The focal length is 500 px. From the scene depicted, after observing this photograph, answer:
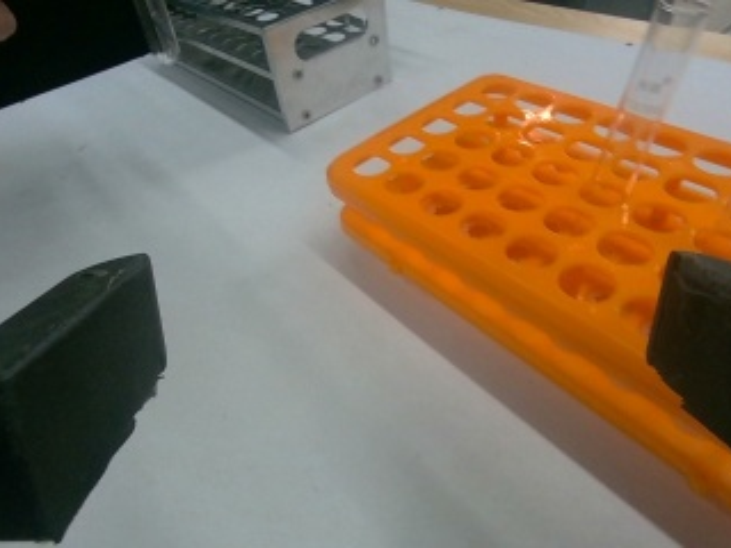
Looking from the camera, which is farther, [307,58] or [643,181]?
[307,58]

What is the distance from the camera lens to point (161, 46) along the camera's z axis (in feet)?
1.579

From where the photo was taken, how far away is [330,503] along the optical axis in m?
0.173

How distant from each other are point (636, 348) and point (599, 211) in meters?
0.063

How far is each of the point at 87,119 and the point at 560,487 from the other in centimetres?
45.1

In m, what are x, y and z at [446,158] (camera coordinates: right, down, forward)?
(0.038, -0.054, 0.230)

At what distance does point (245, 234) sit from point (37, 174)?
202 mm

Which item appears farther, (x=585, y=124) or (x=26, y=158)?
(x=26, y=158)

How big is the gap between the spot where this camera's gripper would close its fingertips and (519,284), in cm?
7.0

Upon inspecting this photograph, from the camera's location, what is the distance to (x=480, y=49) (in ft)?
1.380

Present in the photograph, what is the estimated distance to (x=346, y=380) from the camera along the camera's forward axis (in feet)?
0.682

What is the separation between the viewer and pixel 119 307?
0.248 ft

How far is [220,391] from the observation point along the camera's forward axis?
21.3 cm

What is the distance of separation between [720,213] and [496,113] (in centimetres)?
11.2

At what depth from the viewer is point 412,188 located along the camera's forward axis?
22.3 centimetres

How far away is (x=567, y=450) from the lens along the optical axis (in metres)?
0.174

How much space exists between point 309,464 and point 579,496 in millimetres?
94

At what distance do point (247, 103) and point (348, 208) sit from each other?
211 mm

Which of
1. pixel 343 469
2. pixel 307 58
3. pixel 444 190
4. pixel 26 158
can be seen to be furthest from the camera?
pixel 26 158

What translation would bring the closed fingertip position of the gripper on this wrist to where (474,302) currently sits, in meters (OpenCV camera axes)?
(0.032, 0.005, 0.080)

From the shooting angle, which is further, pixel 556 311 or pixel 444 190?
pixel 444 190

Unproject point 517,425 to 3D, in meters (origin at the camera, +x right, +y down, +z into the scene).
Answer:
(0.056, 0.056, 0.183)

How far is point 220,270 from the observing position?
26.8cm

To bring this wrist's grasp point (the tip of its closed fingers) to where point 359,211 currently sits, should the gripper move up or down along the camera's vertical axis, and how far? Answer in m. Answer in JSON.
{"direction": "up", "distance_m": 0.035}

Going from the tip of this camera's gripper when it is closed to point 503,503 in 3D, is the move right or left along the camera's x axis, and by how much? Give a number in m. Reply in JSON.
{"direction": "right", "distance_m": 0.036}

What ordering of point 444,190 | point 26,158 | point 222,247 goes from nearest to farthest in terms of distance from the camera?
point 444,190
point 222,247
point 26,158

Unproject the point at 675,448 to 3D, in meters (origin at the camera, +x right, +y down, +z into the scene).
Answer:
(0.092, 0.052, 0.146)
